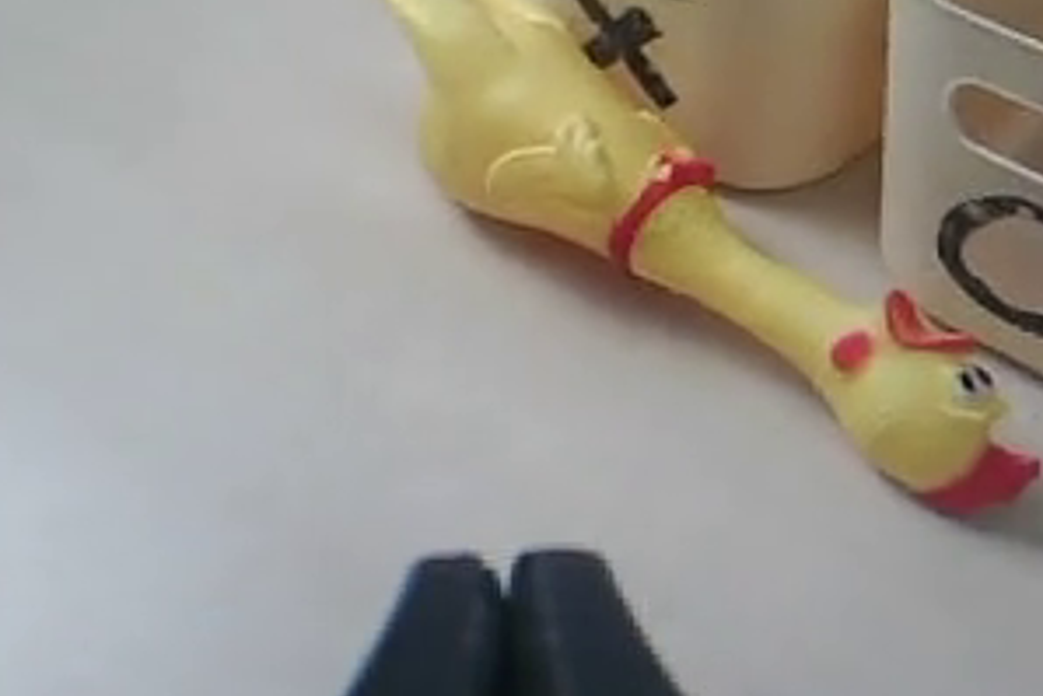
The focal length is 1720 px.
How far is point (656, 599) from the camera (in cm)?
54.4
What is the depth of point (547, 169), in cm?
61.6
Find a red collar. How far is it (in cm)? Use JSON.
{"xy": [677, 169], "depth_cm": 61.6}
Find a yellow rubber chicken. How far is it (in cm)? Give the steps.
Position in the image: (530, 134)
Edge pixels: (402, 24), (1006, 502)
Apparent span = √((1006 - 402)² + (502 - 24)²) = 770 px
Actual span ≈ 27.6 cm
Depth = focal length · actual span / apparent span = 1720 · 27.6 / 770 = 61.7 cm
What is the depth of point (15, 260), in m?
0.685
